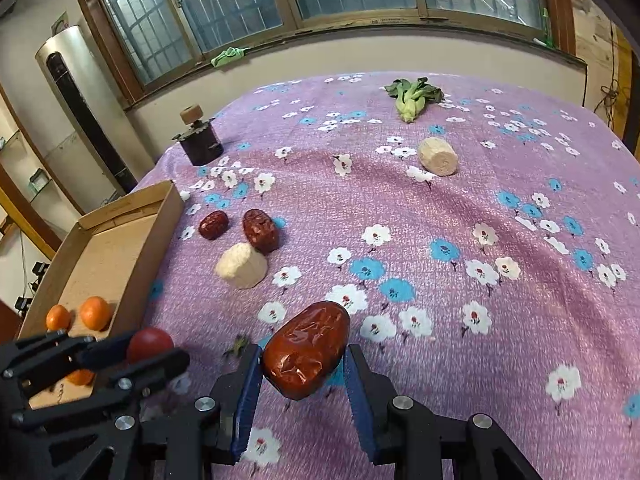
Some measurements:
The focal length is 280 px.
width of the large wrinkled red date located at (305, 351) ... 2.9 cm
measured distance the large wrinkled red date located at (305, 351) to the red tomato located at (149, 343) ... 9.6 cm
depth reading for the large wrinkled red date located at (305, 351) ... 10.8 cm
